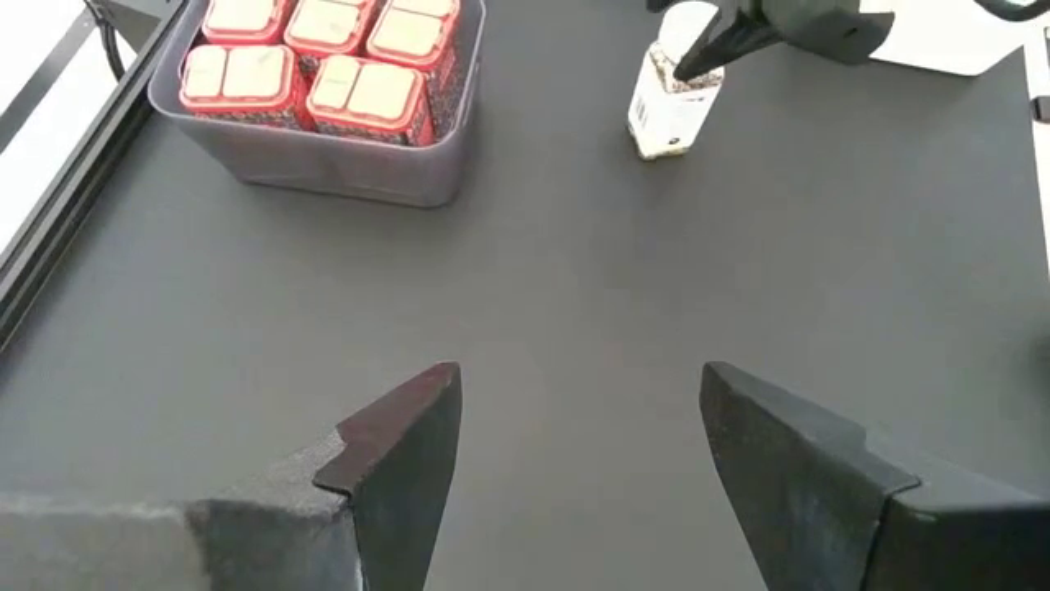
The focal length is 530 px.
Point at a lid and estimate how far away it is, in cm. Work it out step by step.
Pixel: (406, 35)
Edge pixels: (376, 28), (441, 44)
Size in pixels = √((441 - 376)² + (44 - 28)²) = 67 px
Physical size ≈ 4.4 cm
Depth = focal length · physical size / size in pixels = 530 · 4.4 / 67 = 34.8 cm
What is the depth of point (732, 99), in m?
0.444
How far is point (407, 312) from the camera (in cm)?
36.7
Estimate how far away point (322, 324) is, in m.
0.361
